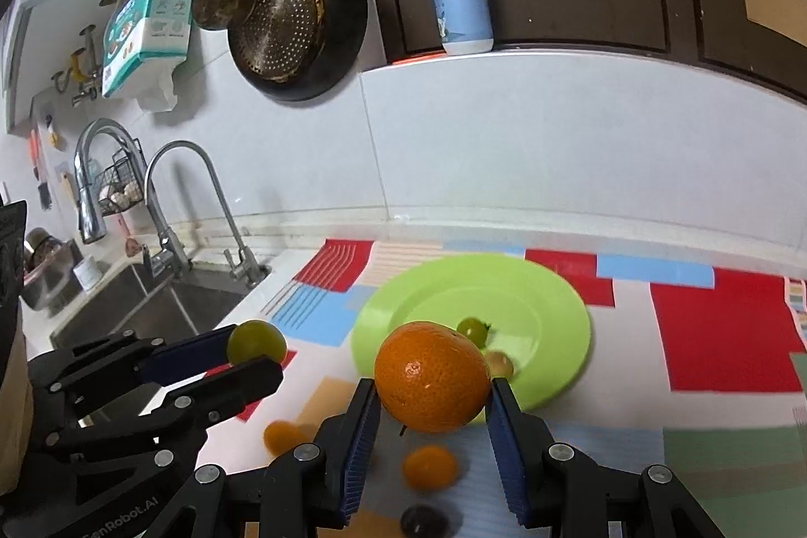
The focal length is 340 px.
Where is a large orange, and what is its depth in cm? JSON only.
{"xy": [432, 378], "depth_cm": 9.8}
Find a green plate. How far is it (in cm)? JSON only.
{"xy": [540, 323], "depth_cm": 30.9}
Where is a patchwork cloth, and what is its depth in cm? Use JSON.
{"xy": [713, 373], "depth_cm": 22.8}
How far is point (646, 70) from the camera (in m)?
0.238
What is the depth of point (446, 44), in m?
0.308
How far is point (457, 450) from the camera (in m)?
0.229
